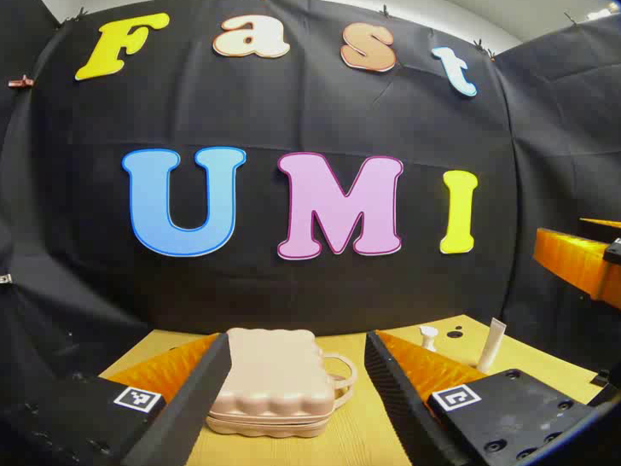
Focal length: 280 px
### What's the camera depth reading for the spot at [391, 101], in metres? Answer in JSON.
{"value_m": 0.762}

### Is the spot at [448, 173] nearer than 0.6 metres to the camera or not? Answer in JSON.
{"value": false}

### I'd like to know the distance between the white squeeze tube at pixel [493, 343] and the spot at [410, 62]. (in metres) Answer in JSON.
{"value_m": 1.013}

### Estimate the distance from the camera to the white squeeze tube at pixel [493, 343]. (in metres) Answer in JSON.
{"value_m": 0.493}

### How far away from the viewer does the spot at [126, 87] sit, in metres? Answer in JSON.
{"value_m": 0.620}

